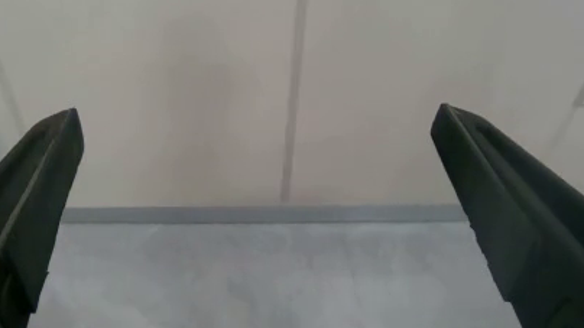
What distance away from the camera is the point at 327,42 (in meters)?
0.624

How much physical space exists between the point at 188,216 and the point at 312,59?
43.3 centimetres

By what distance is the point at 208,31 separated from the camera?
23.05 inches

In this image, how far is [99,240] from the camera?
0.874 metres

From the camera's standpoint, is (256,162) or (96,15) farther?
(256,162)

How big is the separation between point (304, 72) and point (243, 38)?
101 millimetres

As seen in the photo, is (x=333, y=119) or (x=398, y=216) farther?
(x=398, y=216)

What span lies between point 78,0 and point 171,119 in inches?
8.32

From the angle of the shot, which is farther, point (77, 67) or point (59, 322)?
point (59, 322)

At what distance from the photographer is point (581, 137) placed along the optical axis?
0.830 m

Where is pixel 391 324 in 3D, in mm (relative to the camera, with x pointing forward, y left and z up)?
(816, -160, -264)

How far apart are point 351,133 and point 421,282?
1.048ft

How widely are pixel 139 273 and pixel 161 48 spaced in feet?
1.443

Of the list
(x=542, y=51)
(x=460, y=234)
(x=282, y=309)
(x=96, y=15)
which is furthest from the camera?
(x=460, y=234)

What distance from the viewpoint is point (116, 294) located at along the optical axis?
31.56 inches

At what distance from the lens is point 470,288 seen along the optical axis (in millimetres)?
882

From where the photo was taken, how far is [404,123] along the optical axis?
0.749m

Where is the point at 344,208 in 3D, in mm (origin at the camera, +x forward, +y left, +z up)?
(955, -100, -87)

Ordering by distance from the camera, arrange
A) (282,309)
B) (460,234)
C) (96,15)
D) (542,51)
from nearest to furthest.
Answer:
1. (96,15)
2. (542,51)
3. (282,309)
4. (460,234)

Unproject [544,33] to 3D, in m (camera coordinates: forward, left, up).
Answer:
(0.666, -0.332, 0.174)

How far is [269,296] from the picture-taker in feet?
2.725

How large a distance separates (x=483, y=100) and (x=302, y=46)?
0.297 m

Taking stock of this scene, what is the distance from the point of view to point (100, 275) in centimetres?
82.5
